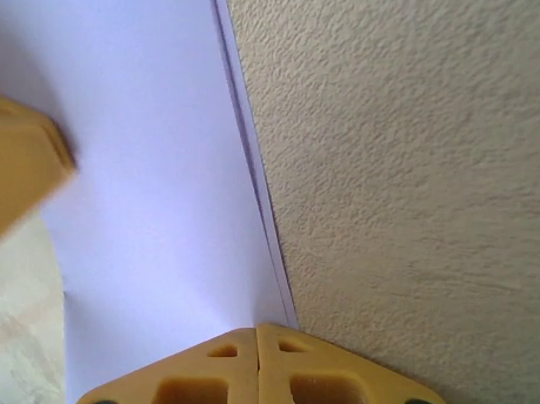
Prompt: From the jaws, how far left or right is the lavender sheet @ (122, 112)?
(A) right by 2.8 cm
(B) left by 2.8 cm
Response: (B) left by 2.8 cm

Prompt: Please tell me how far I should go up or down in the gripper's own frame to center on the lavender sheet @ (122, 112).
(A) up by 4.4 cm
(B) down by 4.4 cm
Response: (A) up by 4.4 cm

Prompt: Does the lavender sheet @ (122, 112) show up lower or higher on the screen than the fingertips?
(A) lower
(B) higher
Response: (B) higher

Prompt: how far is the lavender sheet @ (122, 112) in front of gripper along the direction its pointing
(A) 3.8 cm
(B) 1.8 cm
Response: (B) 1.8 cm

